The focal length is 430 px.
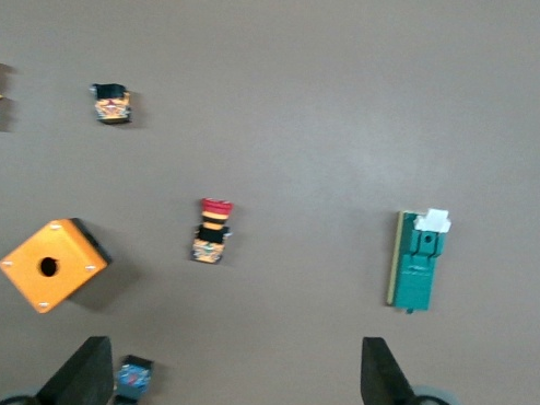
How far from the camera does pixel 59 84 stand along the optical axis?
1.668 feet

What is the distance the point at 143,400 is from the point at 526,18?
0.691m

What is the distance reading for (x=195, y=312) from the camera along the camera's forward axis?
526mm

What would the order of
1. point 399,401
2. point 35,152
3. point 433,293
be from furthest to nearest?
point 433,293 → point 35,152 → point 399,401

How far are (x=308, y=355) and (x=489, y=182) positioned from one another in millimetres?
323

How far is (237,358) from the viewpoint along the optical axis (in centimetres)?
53.1

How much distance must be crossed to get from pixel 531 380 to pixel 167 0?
678mm

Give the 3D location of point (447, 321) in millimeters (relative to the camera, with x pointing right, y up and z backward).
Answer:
(232, -155, -548)

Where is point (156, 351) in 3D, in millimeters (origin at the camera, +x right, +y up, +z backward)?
(-141, -186, -523)

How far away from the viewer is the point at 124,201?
0.517 metres

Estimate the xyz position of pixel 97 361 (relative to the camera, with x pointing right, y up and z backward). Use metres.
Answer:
(-0.057, -0.052, -0.138)

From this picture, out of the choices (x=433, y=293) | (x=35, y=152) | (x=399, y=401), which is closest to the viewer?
(x=399, y=401)

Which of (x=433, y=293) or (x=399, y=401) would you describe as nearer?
(x=399, y=401)

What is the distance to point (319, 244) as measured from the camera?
0.535 meters

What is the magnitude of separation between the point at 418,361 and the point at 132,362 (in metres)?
0.360

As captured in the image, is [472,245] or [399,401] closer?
[399,401]

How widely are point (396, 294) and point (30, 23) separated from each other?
0.550m

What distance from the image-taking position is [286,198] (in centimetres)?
53.0

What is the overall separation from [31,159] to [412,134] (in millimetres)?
472

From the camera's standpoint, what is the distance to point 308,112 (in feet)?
1.739

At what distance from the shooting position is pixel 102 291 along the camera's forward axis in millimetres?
517

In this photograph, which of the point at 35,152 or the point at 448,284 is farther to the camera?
the point at 448,284

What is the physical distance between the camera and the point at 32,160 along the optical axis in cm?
50.8
